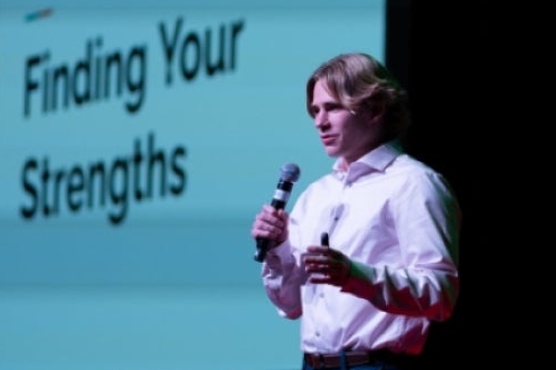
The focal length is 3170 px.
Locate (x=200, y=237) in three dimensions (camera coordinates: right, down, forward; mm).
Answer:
(-228, 155, 9374)

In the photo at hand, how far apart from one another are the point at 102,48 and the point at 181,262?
3.52 ft

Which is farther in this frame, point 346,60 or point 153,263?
point 153,263

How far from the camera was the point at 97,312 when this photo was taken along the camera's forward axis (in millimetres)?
9975

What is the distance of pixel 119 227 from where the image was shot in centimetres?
997

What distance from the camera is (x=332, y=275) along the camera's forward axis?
5.46 metres

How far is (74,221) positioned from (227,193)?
1.20 meters

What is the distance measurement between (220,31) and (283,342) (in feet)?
3.74

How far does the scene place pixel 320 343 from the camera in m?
6.08

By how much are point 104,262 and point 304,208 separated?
11.9 feet

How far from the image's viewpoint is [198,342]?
9.22 m

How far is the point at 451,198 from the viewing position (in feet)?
20.3

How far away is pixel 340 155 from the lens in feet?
20.7

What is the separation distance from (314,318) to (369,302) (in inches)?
9.2

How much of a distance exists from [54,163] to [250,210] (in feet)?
5.17

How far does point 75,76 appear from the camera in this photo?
34.2 feet

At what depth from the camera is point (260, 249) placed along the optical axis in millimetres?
5921

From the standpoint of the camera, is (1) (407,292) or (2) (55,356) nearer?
(1) (407,292)

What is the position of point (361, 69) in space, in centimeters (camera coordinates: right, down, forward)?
(17, -23, 624)

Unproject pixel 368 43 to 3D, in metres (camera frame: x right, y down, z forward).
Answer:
(0.24, -0.38, 8.38)

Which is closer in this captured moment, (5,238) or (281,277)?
(281,277)
